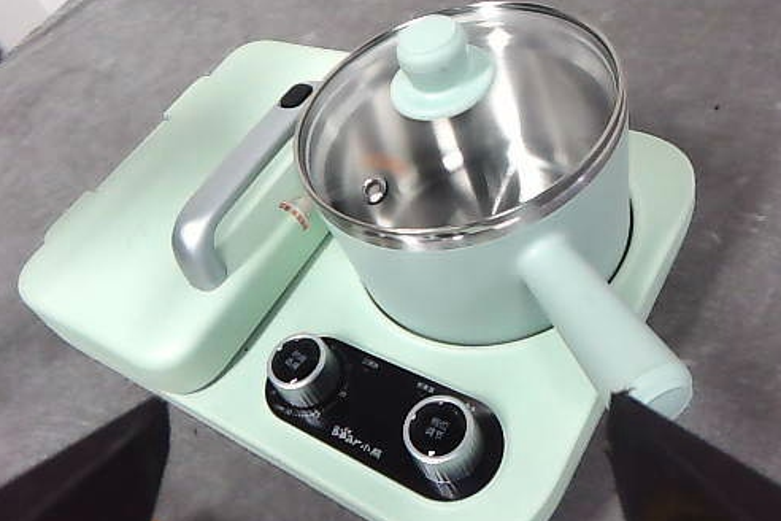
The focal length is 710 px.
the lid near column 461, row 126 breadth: 10 cm
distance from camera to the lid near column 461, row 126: 31 cm
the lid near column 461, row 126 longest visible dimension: 15 cm
